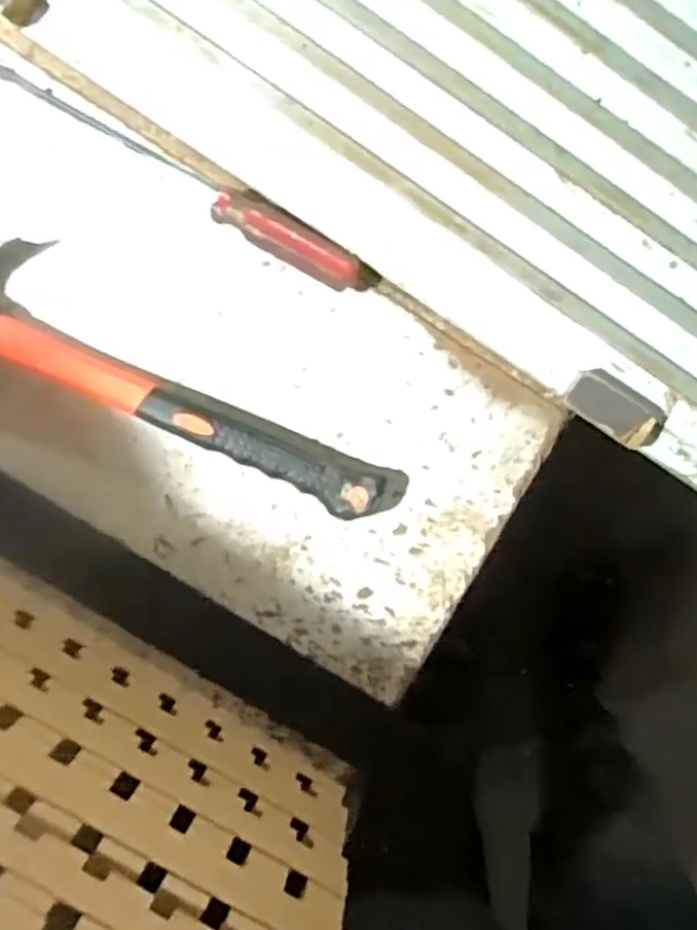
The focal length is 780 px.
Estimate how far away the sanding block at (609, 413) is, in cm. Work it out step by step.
Opposite edges: (573, 382), (657, 437)
Real span ≈ 5.6 cm
Span in pixels = √((657 − 573)² + (437 − 382)²) = 100 px
Distance from the camera = focal length × real span / span in pixels = 780 × 5.6 / 100 = 43.7 cm
